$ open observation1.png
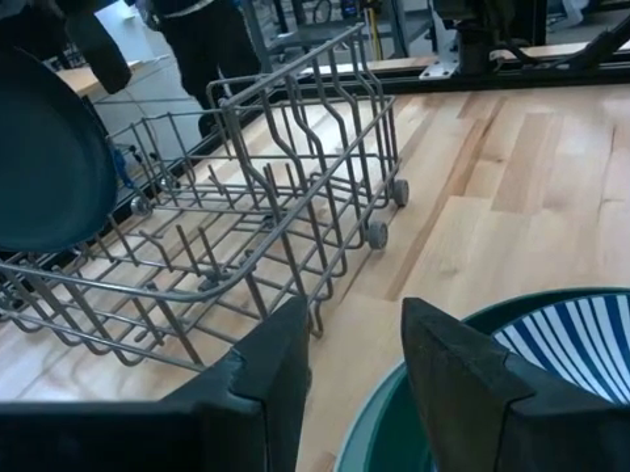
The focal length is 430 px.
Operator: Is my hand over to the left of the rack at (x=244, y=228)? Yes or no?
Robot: No.
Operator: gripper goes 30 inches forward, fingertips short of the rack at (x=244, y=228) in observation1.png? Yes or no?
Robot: No.
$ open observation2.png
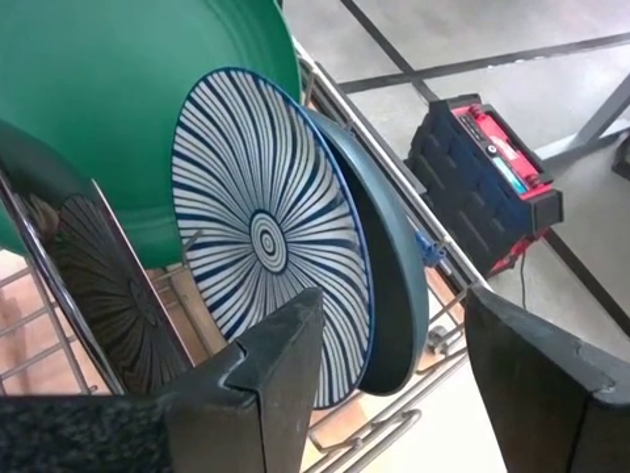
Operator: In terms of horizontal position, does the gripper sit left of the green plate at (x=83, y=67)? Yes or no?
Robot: No.
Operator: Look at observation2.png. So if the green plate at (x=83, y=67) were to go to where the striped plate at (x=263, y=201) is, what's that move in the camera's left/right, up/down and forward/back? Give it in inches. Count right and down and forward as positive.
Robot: +5, +4, +0
